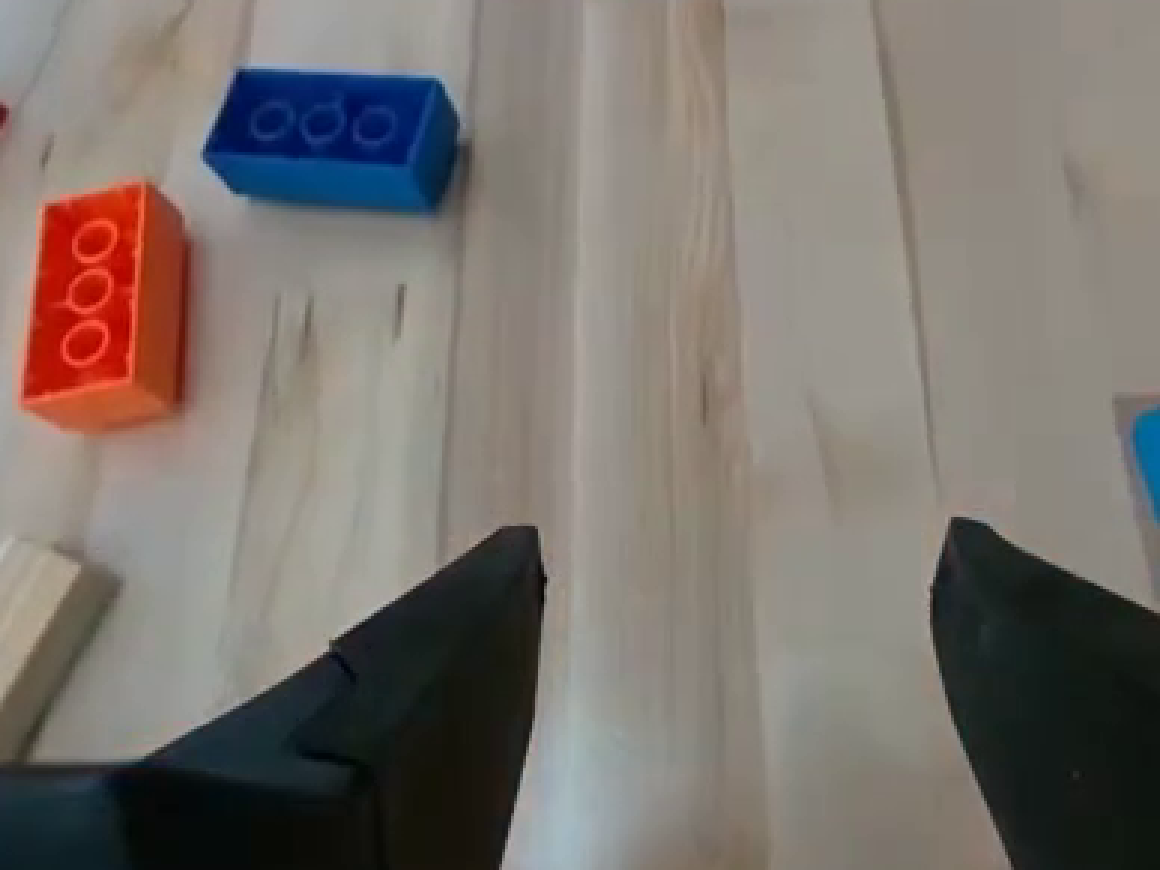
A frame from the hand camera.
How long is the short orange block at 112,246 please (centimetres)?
~6.9 cm
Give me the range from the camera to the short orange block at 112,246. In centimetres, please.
~26.3 cm
